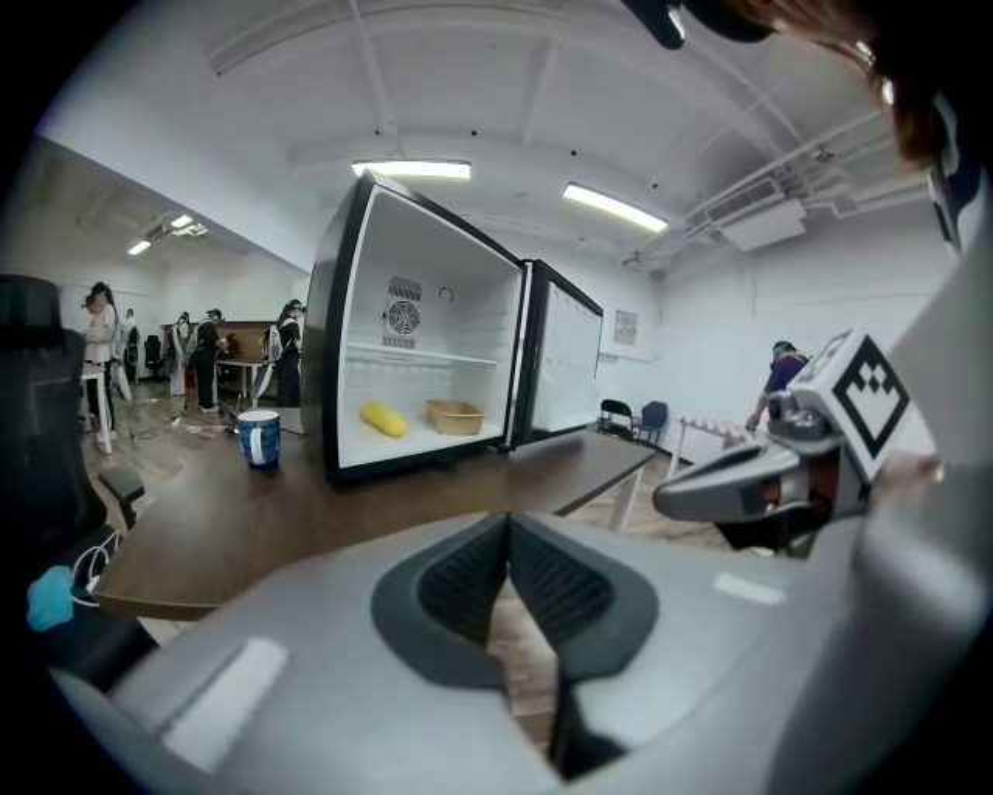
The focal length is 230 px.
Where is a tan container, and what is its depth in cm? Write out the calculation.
Pixel: (453, 418)
Opposite edges: (429, 417), (481, 417)
Apparent span = 481 - 429 = 52 px
Physical span ≈ 11.7 cm
Distance = focal length × physical span / apparent span = 230 × 11.7 / 52 = 51.8 cm
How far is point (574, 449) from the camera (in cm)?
68.3
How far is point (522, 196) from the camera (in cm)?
250.4
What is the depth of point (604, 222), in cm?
271.7
